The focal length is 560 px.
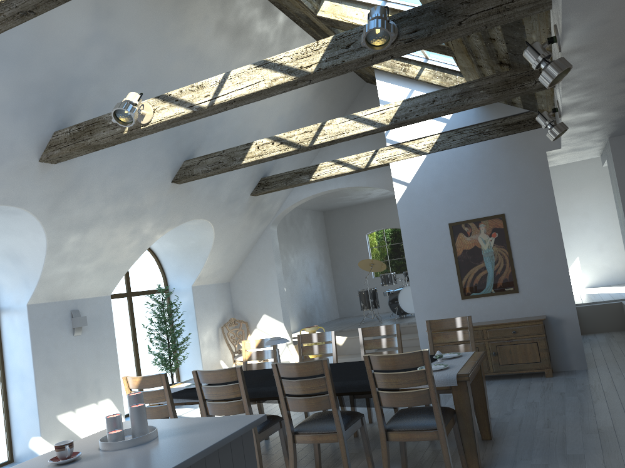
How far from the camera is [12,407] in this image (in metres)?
6.58

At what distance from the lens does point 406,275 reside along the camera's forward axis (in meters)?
12.4

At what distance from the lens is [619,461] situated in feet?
12.9

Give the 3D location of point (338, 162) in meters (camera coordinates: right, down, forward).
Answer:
(0.39, -1.07, 8.30)

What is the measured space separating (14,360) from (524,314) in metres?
6.33

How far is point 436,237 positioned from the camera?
25.1 ft

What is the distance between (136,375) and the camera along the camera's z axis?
864cm

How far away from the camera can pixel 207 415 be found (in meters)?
4.54

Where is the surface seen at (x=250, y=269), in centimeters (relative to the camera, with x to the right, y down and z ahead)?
(-116, 66, 1033)

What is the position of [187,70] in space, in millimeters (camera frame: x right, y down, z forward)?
(-1356, -1778, 6024)

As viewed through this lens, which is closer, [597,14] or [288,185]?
[597,14]

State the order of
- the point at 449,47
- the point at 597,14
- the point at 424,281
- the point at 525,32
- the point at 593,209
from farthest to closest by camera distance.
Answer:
1. the point at 593,209
2. the point at 424,281
3. the point at 449,47
4. the point at 525,32
5. the point at 597,14

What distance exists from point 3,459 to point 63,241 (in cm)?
269

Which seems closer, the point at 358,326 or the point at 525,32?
the point at 525,32

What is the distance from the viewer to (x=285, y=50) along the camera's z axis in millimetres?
7134

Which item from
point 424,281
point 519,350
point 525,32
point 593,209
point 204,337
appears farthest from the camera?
point 593,209

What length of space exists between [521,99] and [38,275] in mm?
6076

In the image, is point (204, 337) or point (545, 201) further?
point (204, 337)

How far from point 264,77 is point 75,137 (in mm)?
2008

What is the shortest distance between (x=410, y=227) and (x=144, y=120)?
4.26 metres

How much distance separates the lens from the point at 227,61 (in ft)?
21.1

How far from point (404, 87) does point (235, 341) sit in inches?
209

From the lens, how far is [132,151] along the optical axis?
6183 millimetres
